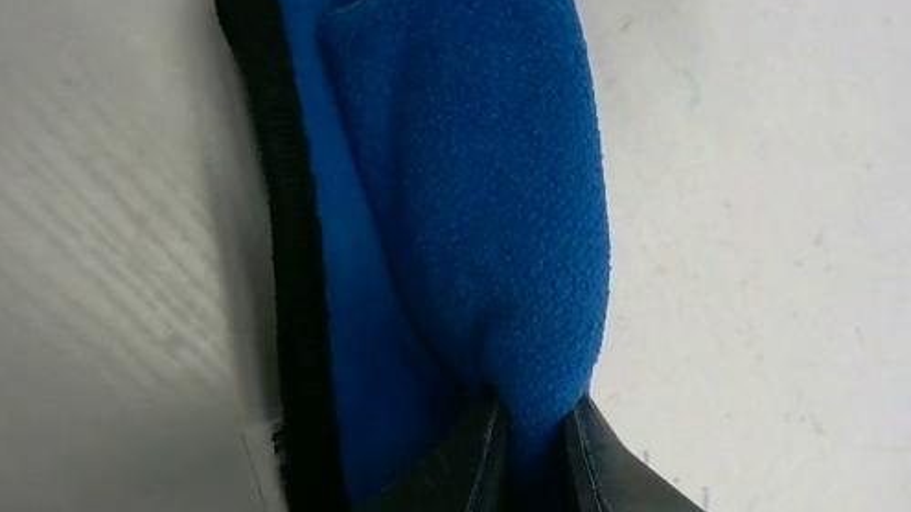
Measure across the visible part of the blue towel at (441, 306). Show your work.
Physical size ≈ 5.6 cm
Opposite edges: (327, 323), (608, 283)
Size in pixels = √((608 - 327)² + (323 - 283)²) = 284 px
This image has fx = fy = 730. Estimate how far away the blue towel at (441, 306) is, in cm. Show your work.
Depth = focal length × physical size / size in pixels = 730 × 5.6 / 284 = 14.4 cm
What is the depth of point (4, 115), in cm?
11.7
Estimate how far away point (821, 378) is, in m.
0.324
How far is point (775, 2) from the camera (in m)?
0.286
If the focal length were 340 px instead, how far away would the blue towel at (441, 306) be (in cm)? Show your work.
Depth = focal length × physical size / size in pixels = 340 × 5.6 / 284 = 6.7 cm
